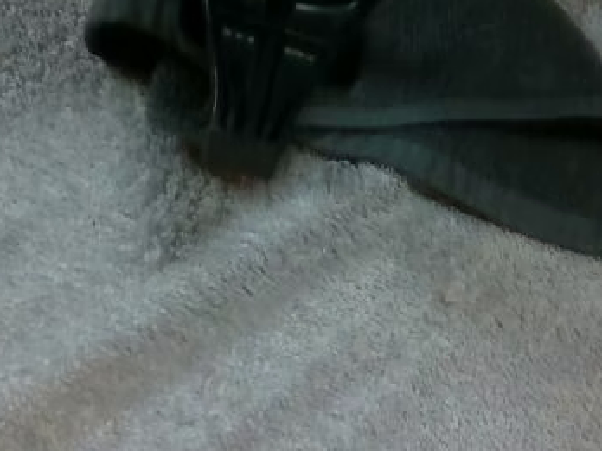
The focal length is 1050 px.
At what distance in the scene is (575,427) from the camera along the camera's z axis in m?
0.336

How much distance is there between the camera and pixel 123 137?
35.7cm

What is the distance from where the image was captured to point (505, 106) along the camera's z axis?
0.368 metres

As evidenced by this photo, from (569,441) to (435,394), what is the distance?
47 mm

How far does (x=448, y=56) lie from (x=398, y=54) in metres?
0.018

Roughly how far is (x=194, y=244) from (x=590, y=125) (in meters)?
0.147

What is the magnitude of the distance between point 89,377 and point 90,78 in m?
0.102

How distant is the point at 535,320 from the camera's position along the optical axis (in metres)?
0.349

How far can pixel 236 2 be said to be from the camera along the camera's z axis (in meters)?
0.310

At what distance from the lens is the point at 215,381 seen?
0.330m

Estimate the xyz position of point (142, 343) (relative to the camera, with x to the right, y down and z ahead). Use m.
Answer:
(-0.048, 0.036, 0.332)

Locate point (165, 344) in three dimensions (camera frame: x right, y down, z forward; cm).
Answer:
(-4.2, 3.7, 33.2)

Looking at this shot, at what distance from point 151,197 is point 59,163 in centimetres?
3.1

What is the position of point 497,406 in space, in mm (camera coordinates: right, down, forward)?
(64, 59, 336)

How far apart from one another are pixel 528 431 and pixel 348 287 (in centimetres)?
7.5

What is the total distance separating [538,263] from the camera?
0.357m

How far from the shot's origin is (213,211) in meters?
0.351

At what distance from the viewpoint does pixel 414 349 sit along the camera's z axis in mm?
341
